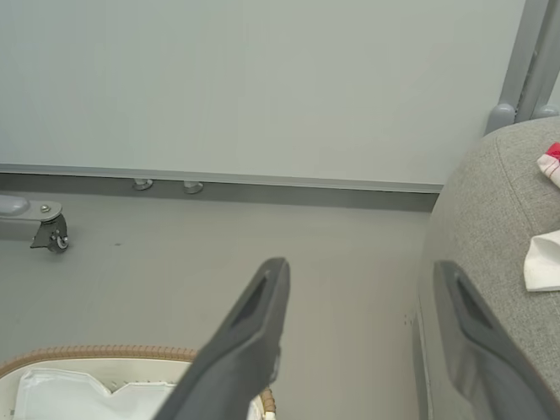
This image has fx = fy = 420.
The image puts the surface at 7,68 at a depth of seven hundred thirty-five millimetres.
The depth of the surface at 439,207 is four hundred fifteen millimetres.
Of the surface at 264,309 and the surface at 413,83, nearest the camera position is the surface at 264,309.
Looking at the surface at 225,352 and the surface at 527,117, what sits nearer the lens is the surface at 225,352.
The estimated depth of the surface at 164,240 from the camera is seven hundred seventy-nine millimetres.
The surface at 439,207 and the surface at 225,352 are three hundred eighty millimetres apart.
